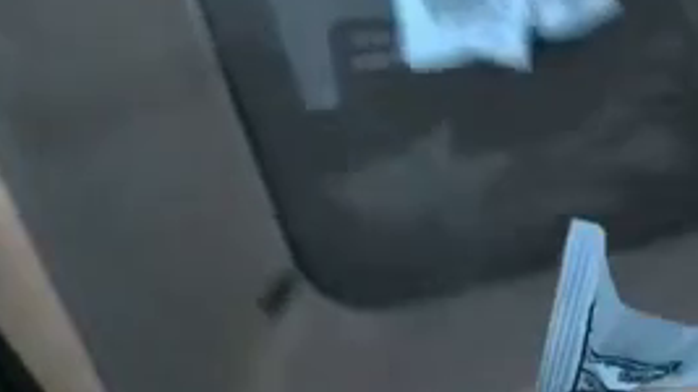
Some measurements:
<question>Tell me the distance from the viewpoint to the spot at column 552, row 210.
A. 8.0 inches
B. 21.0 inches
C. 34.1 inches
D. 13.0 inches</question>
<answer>A. 8.0 inches</answer>
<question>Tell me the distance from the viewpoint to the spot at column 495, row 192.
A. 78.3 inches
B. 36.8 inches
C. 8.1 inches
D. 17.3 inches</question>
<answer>C. 8.1 inches</answer>
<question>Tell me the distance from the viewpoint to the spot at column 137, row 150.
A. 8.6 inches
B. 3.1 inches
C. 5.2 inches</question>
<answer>A. 8.6 inches</answer>
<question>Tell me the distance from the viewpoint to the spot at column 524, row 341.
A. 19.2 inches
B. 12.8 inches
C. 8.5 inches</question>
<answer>C. 8.5 inches</answer>
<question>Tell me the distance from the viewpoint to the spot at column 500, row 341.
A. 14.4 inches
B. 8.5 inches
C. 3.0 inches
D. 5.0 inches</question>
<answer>B. 8.5 inches</answer>
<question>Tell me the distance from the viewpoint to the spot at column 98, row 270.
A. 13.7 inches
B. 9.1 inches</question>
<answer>B. 9.1 inches</answer>
